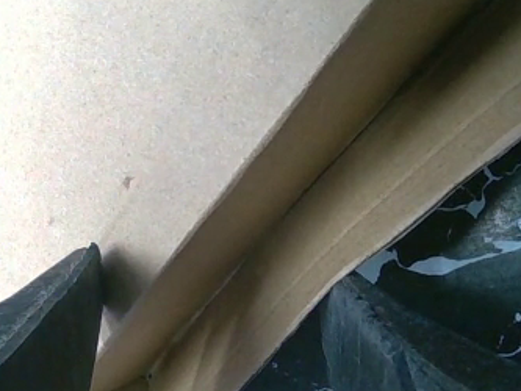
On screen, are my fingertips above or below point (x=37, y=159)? below
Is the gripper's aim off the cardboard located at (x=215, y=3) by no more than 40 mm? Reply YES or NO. NO
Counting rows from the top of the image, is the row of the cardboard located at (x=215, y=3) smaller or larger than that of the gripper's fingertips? smaller
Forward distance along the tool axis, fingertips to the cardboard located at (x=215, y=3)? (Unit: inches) 1.2
